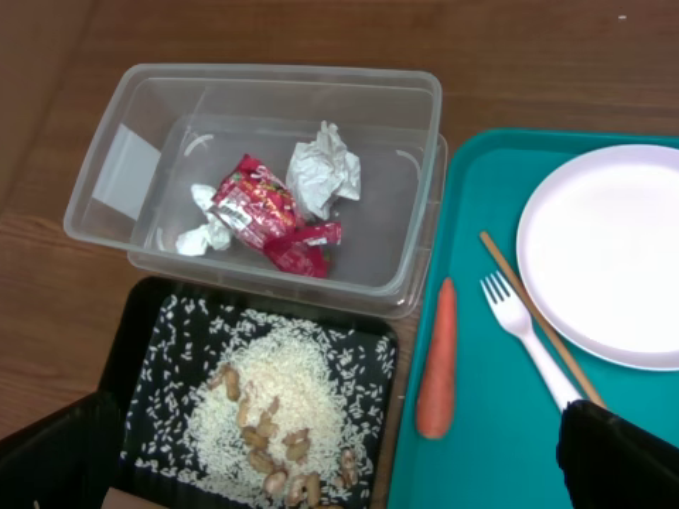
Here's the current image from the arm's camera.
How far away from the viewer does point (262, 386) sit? 41.6 cm.
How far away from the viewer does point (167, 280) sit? 47.4 cm.
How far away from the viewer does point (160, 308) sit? 47.7 cm.
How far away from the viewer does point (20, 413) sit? 48.3 cm.
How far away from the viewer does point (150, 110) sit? 47.0 cm.
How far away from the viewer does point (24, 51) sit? 58.5 cm.
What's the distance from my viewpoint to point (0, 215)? 57.9 cm.
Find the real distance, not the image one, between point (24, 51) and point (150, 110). 26.4 cm.
